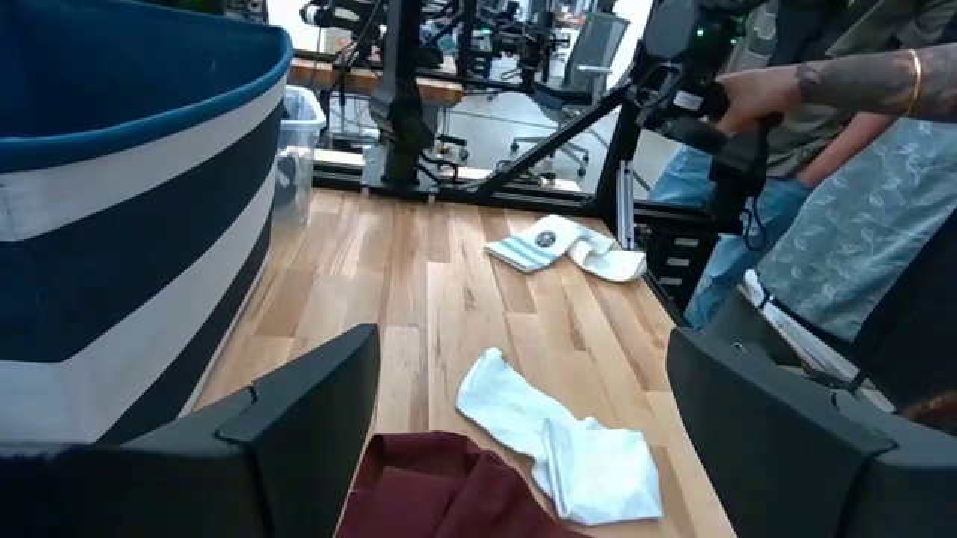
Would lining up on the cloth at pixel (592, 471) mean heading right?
yes
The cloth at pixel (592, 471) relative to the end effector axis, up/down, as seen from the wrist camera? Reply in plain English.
Go 9.4 in down.
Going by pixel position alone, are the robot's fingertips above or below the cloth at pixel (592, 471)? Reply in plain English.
In the photo, the robot's fingertips are above the cloth at pixel (592, 471).
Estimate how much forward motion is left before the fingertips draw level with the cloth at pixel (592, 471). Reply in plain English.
9.0 in from the fingertips.
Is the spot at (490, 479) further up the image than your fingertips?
No.
